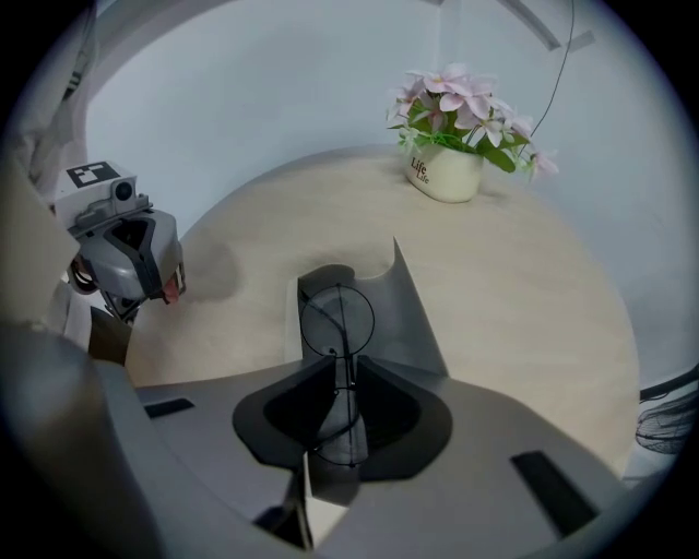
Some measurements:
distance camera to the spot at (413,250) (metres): 0.170
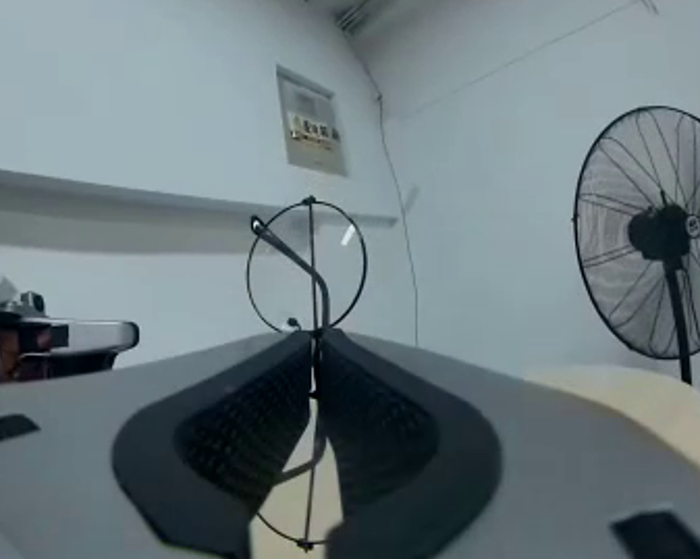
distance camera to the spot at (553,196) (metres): 1.492
